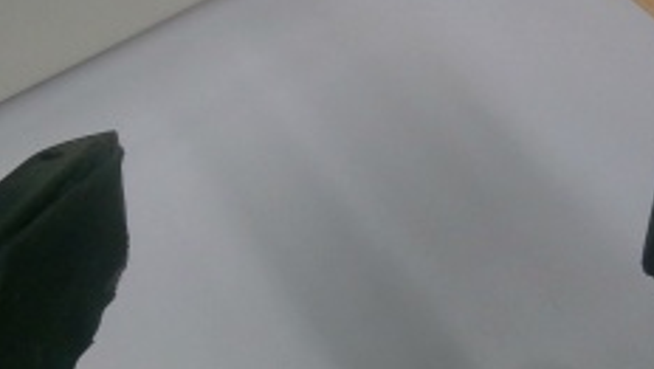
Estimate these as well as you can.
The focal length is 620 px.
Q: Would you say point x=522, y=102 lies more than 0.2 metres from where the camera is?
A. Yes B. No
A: A
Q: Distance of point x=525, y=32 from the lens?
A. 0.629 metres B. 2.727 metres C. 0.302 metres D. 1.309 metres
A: C
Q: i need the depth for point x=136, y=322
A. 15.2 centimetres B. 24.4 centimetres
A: B
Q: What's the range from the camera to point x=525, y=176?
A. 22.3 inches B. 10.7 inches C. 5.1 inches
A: B
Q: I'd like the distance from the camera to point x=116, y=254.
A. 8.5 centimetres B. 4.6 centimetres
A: A
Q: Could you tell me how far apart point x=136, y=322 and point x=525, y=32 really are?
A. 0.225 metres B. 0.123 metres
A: A
